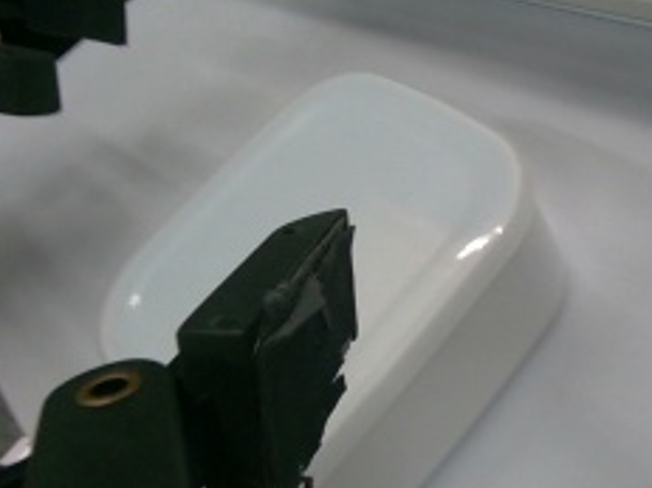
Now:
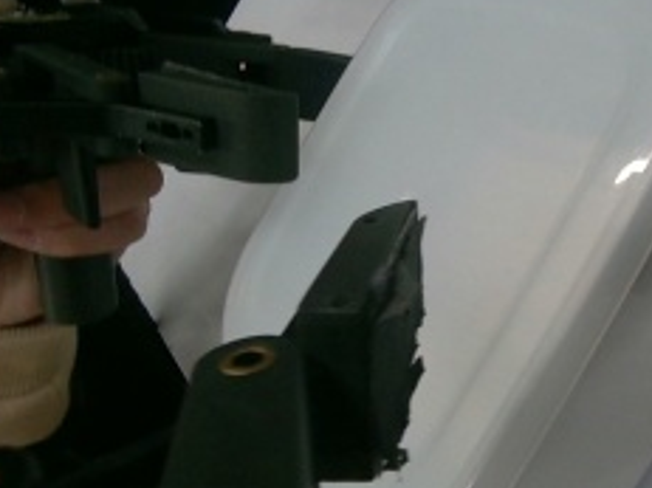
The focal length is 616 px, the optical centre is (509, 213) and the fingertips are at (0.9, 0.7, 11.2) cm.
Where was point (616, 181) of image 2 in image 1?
[458, 256]
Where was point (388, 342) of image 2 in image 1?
[289, 363]
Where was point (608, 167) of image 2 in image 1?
[455, 245]
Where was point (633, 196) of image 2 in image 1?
[467, 267]
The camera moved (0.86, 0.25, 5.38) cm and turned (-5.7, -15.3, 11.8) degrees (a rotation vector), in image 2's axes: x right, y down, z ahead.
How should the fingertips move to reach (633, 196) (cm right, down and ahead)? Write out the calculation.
In image 1: (467, 267)
Lens distortion: too large to triangulate
Depth ≈ 10.2 cm
Right of the camera = (x − centre x) × depth ÷ focal length = (633 − 509) × 10.2 ÷ 616 = 2.1 cm
Down from the camera = (y − centre y) × depth ÷ focal length = (196 − 213) × 10.2 ÷ 616 = -0.3 cm
Offset = (right, down, depth) − fingertips = (2.1, -0.3, 10.2) − (0.9, 0.7, 11.2) = (1.2, -1.0, -1.0) cm
Between the fingers? maybe
